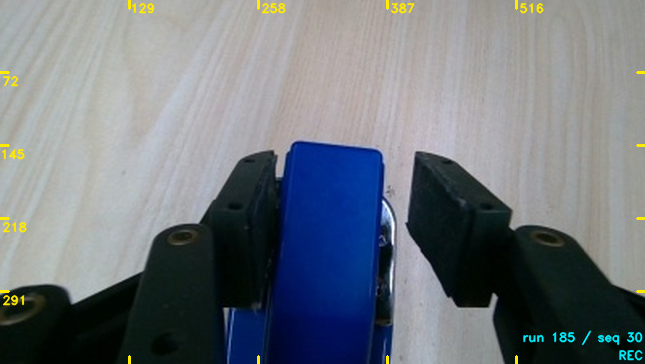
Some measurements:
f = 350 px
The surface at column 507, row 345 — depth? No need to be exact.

7 cm.

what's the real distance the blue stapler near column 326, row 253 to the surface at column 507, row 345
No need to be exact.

4 cm.

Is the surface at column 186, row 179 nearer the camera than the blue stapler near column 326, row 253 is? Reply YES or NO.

NO.

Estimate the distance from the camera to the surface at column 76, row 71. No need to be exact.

16 cm.

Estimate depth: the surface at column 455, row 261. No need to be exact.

8 cm.

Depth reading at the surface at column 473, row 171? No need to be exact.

15 cm.

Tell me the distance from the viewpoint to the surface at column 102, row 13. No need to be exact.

17 cm.

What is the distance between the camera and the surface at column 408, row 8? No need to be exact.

18 cm.

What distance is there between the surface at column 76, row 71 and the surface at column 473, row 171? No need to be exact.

18 cm.

